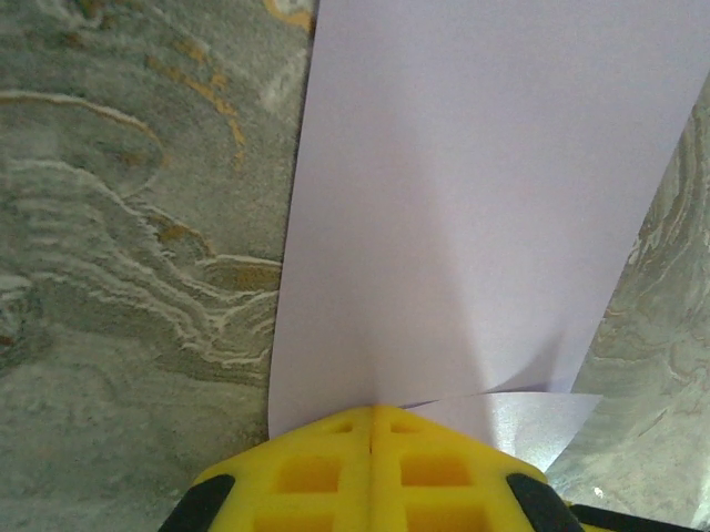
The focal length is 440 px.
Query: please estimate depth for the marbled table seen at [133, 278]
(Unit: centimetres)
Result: ~5.7 cm.
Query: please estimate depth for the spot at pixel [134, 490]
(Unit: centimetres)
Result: ~6.9 cm.
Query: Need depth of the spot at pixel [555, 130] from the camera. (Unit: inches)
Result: ~3.6 in.
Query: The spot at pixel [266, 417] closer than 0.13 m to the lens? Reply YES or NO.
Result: YES.
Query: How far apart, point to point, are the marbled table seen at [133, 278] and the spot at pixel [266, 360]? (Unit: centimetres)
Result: ~2.6 cm.
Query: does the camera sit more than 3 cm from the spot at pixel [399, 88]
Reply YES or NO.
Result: YES.
